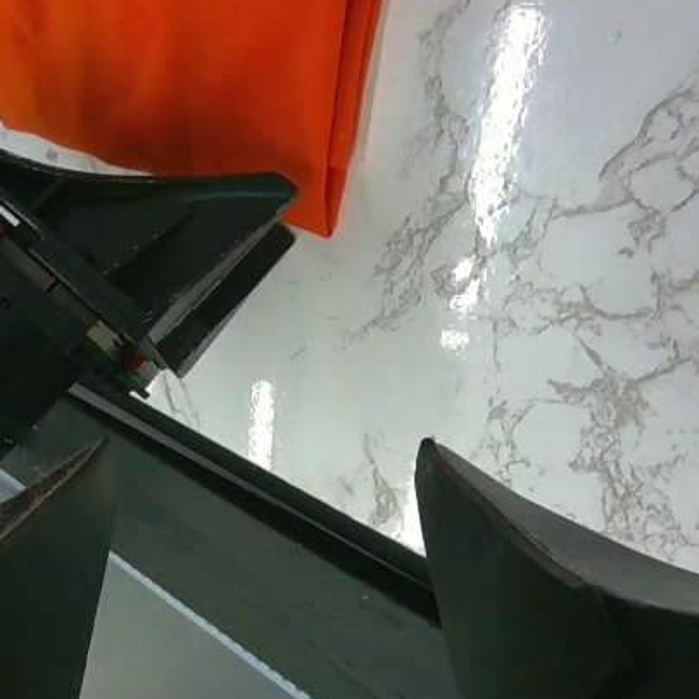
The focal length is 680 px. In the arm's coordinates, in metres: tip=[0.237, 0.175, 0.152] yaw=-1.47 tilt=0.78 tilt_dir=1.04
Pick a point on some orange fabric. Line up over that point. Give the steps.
Orange fabric: pixel (151, 61)
Spot straight below the gripper: (504, 293)
Error right in the picture ≈ -0.155 m
Error up in the picture ≈ 0.079 m
Picture right, in the arm's axes = (cos(yaw), sin(yaw)) = (cos(-1.47), sin(-1.47)) = (0.101, -0.995)
Picture up, in the arm's axes = (-sin(yaw), cos(yaw)) = (0.995, 0.101)
Move = error right × picture right + error up × picture up = -0.155 × (0.101, -0.995) + 0.079 × (0.995, 0.101) = (0.063, 0.162) m
New position = tip + move = (0.237, 0.175) + (0.063, 0.162) = (0.300, 0.337) m
Distance to move = √(0.063² + 0.162²) = 0.174 m
Lined up already (within 0.02 m)? 0.174 ≥ 0.02, so no
